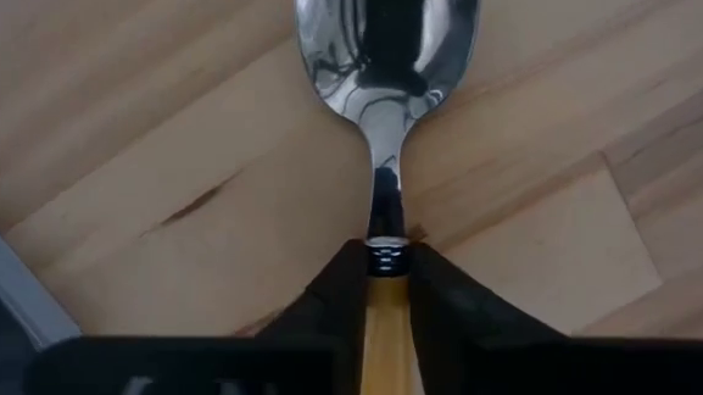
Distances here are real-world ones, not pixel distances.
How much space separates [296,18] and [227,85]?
0.023 m

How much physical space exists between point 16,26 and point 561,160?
134mm

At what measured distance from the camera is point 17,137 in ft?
0.315

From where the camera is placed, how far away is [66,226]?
0.332 feet

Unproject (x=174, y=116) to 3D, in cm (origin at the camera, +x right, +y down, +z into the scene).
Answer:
(-4.3, -2.0, 9.6)

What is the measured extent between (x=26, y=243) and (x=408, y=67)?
0.107 m

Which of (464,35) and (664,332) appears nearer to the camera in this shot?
(464,35)

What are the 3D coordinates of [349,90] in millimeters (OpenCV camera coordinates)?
(-1, -25, 92)

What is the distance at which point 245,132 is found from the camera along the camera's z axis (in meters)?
0.097

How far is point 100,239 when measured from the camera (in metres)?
0.102

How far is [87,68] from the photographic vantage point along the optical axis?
3.66 inches

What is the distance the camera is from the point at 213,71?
0.307 ft

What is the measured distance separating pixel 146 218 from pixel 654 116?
131 millimetres

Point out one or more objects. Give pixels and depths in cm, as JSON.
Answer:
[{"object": "spoon", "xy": [386, 46], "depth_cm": 9.0}]

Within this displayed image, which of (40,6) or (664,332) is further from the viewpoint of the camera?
(664,332)

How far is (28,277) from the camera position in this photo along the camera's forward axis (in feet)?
0.340

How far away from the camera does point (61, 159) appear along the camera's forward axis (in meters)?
0.097
